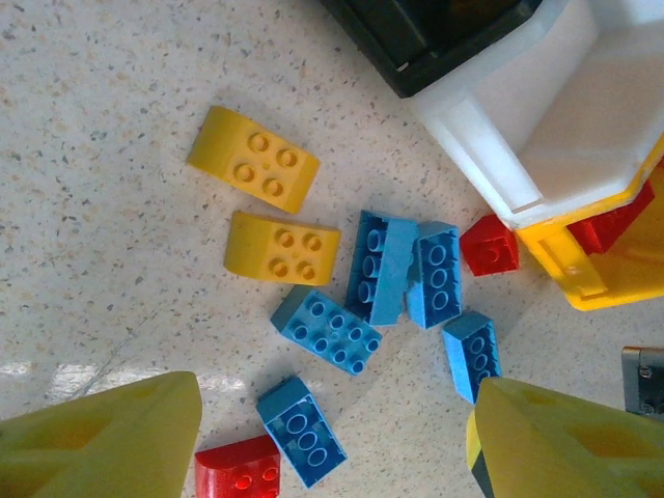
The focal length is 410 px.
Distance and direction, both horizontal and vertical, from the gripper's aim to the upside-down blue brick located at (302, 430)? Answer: 0.021 metres left, 0.136 metres down
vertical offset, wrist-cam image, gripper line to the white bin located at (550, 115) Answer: 0.025 metres up
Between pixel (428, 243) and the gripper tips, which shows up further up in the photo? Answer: pixel (428, 243)
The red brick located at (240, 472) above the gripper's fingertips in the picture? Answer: no
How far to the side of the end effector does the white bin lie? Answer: 0.157 metres right
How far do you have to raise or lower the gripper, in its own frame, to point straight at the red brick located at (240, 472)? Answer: 0.148 metres down
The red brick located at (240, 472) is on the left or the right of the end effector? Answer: left
